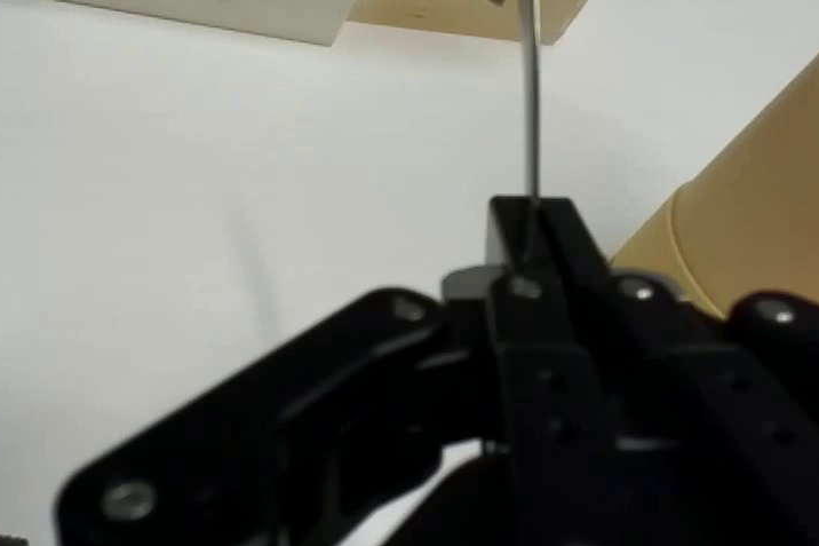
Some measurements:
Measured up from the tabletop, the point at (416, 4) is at 1.7 centimeters.
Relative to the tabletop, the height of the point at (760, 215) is 8.5 centimeters.
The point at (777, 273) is 7.6 centimeters above the tabletop.
